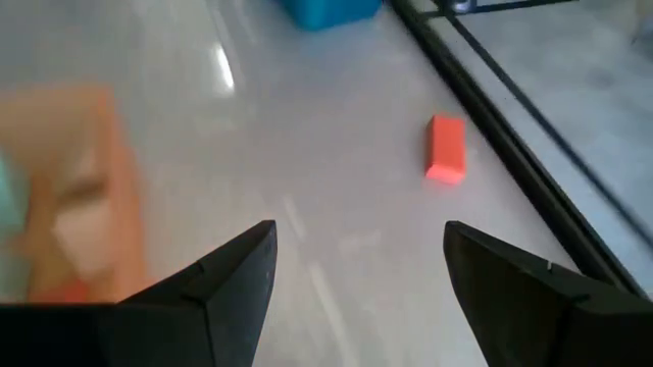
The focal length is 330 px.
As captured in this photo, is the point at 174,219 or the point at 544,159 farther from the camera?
the point at 544,159

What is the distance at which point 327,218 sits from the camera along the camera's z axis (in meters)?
0.256

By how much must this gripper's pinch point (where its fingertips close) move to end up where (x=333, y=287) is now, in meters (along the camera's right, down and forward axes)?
(-0.005, 0.053, 0.121)

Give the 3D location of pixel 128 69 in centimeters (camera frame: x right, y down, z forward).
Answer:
(-18.4, -10.7, 30.9)

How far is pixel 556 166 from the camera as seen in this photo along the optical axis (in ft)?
4.673

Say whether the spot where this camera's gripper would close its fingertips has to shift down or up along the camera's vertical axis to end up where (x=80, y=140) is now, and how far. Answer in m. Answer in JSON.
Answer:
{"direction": "up", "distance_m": 0.048}

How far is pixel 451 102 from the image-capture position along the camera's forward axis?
0.340 m

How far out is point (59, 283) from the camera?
0.206 meters

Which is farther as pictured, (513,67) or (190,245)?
(513,67)

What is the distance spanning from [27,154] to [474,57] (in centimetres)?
192.3

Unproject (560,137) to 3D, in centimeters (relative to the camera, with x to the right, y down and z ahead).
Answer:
(109.0, -22.0, 152.4)

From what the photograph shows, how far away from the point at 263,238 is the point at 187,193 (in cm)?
18.4

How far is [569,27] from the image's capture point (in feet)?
6.705

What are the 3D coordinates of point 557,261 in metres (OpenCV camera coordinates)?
(0.186, 0.061, 0.263)

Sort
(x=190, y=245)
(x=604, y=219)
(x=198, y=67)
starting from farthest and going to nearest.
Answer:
1. (x=604, y=219)
2. (x=198, y=67)
3. (x=190, y=245)

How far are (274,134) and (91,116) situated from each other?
0.133m

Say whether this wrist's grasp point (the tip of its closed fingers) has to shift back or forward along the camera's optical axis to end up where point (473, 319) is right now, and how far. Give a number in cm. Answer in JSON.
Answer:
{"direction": "back", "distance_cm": 2.0}

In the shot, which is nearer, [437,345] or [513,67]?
[437,345]

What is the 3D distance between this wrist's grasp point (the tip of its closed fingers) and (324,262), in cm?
13.5

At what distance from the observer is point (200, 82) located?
1.026 ft

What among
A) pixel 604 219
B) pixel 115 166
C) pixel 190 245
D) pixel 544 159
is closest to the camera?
pixel 115 166

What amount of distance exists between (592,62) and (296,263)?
93.79 inches

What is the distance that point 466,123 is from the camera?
0.328 meters

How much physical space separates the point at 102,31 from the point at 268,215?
26.6 cm

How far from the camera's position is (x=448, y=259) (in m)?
0.103

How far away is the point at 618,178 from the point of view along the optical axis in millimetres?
1440

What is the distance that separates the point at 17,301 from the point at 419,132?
0.318 metres
